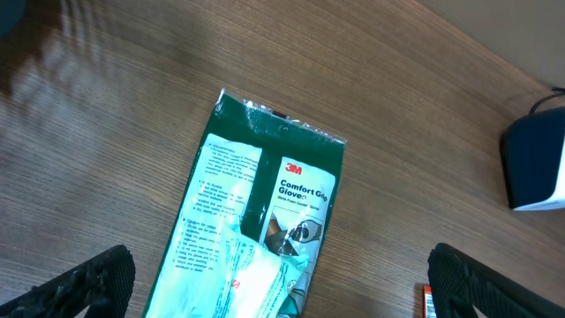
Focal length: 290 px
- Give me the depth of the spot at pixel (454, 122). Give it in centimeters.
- About 36.4 centimeters
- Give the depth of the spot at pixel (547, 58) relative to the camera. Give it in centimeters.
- About 41.0 centimeters
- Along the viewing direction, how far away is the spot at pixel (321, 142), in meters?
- About 0.295 meters
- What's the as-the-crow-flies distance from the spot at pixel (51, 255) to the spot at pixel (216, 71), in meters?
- About 0.204 meters
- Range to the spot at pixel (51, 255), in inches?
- About 8.3 inches
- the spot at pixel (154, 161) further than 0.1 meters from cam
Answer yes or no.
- Yes
